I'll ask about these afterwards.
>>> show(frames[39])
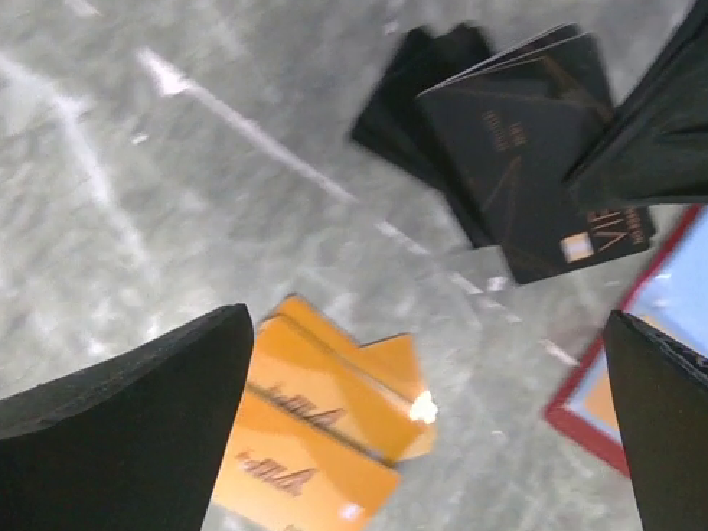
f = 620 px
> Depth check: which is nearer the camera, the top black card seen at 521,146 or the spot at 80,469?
The spot at 80,469
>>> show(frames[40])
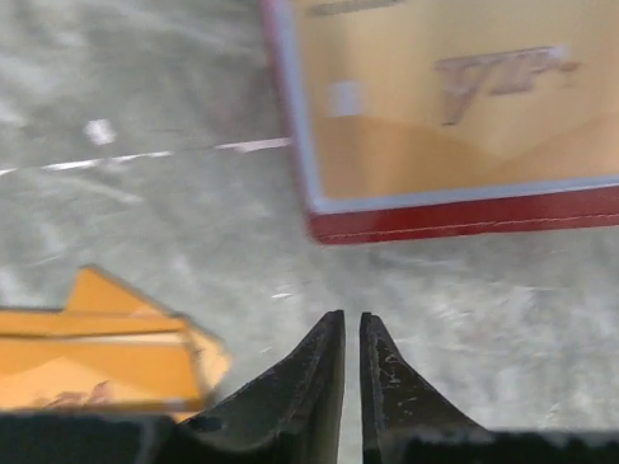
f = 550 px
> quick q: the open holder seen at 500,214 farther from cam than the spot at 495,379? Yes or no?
No
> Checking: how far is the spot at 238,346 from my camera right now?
Approximately 190mm
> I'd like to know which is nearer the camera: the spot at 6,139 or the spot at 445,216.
The spot at 445,216
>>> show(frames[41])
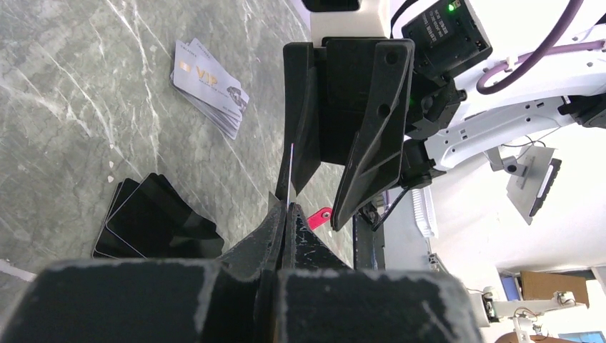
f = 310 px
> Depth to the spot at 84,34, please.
Approximately 222mm
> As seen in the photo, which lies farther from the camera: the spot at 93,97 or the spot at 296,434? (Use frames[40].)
The spot at 93,97
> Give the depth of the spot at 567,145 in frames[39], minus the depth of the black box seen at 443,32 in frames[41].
-45mm
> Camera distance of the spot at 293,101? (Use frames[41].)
Approximately 222mm
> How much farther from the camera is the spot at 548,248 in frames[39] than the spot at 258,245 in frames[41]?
131mm
